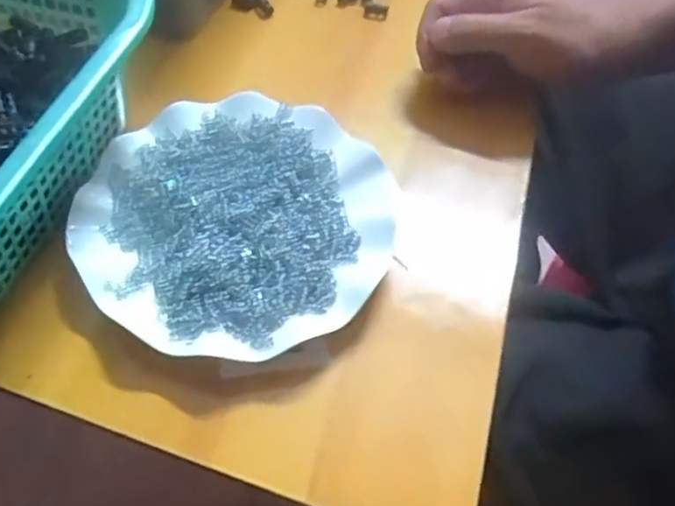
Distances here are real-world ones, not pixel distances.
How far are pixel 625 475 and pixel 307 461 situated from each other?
6.87 inches

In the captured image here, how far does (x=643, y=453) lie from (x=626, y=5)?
0.853 ft

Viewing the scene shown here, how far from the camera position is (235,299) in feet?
1.120

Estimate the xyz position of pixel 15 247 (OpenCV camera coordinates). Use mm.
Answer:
(-178, -3, 337)

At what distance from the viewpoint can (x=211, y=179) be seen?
387 mm

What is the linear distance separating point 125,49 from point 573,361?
0.320 m

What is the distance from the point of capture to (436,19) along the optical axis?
1.421 feet

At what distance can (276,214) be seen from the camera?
0.377 meters

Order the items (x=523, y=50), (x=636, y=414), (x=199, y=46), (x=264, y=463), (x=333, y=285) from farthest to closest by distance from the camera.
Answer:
(x=199, y=46)
(x=523, y=50)
(x=636, y=414)
(x=333, y=285)
(x=264, y=463)

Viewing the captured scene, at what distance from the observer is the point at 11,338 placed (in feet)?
1.135

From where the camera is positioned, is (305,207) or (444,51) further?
(444,51)

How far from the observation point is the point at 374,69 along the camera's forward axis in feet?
1.868

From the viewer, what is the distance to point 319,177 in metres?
0.399

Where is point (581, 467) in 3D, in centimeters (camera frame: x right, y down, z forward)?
(12.8, 11.5, 38.3)

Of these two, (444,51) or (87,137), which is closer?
(87,137)

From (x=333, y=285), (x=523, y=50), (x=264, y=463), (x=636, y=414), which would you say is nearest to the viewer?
(x=264, y=463)

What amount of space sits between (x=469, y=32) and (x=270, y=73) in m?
0.171

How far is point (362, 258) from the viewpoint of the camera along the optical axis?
0.369 m

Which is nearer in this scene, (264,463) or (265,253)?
(264,463)

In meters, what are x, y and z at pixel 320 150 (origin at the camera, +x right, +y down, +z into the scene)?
(-0.012, -0.065, 0.408)

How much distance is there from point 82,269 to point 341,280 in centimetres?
14.3

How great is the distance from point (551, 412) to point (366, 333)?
0.118m

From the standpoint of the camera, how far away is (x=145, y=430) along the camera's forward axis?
1.066 ft
